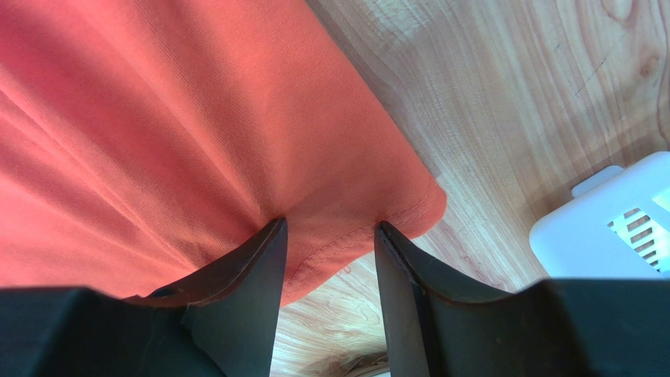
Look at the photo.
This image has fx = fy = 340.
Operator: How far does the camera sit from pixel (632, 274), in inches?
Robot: Pixel (632, 274) is at a depth of 5.5 in.
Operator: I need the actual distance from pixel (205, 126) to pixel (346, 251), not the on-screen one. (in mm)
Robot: The real-world distance between pixel (205, 126) and pixel (346, 251) is approximately 93 mm.
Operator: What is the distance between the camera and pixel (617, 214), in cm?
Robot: Pixel (617, 214) sits 15.2 cm from the camera.
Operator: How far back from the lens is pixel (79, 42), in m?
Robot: The z-distance from the camera to pixel (79, 42) is 0.100 m.
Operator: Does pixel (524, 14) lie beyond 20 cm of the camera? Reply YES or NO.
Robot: NO.
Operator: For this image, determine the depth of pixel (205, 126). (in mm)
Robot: Pixel (205, 126) appears at a camera distance of 119 mm.
